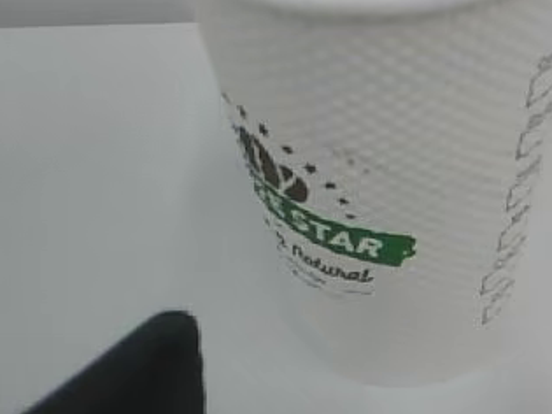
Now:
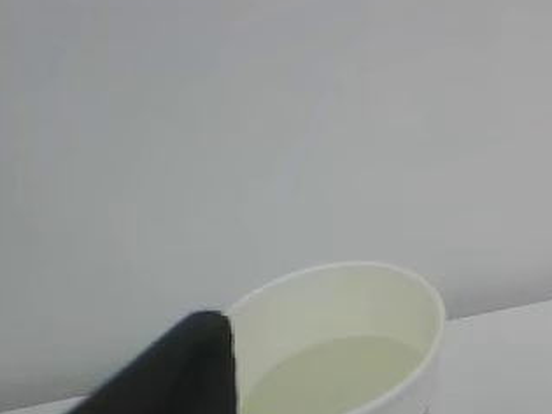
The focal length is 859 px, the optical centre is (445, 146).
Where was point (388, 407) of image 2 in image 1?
[511, 3]
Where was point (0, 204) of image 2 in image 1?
out of view
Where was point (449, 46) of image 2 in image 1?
out of view
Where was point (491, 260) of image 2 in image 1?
out of view
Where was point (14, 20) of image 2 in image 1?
out of view
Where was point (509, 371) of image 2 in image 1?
out of view
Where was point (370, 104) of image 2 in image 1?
out of view
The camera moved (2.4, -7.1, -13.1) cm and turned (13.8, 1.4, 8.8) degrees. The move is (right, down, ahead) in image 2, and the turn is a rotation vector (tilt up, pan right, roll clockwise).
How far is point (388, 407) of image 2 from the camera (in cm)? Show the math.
In image 1: (511, 3)
Lens distortion: small
Without the rotation = (511, 3) rotated by (-13.8, -1.4, -8.8) degrees = (483, 204)
Disparity in y = 204 - 407 = -203 px
Pixels from centre = 204 - 146 = 58 px
Depth = (focal length * move down - pixels from centre * move ahead) / disparity = (859 * (-7.1) - 58 * (-13.1)) / (-203) = (-6098.9 - (-759.8)) / (-203) = -5339.1 / (-203) = 26.3 cm
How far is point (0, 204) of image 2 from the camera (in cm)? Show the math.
In image 1: out of view, so can't triangulate
Depth ≈ 42.5 cm
